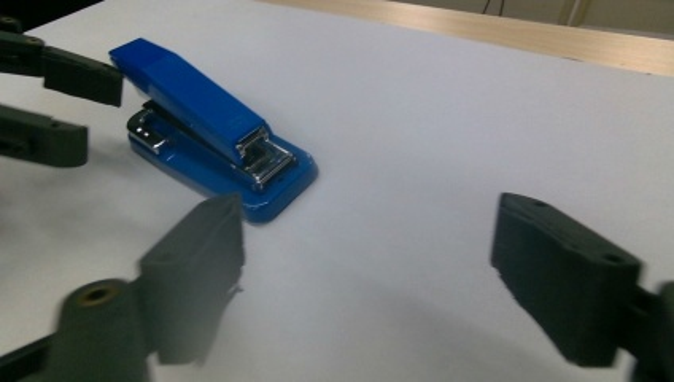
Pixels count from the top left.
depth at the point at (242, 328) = 5.5 inches
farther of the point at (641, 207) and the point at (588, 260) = the point at (641, 207)
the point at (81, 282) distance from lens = 6.4 inches
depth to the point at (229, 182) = 7.1 inches
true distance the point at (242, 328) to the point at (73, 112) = 9.7 inches
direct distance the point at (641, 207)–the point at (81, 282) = 10.3 inches
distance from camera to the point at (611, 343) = 2.6 inches
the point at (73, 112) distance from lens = 10.7 inches
